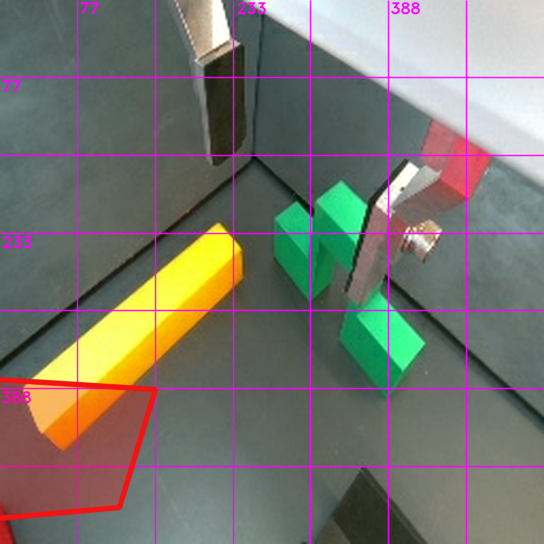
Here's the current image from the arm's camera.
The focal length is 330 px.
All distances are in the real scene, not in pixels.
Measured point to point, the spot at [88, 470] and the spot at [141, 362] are 0.075m apart.
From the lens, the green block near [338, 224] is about 0.259m away.
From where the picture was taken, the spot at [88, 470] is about 0.269m away.
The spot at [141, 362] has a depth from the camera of 0.297m.
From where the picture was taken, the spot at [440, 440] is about 0.282m away.
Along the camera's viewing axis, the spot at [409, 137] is 0.301m out.
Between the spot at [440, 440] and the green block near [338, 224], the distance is 0.166m.
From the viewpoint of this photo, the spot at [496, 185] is 0.263m away.
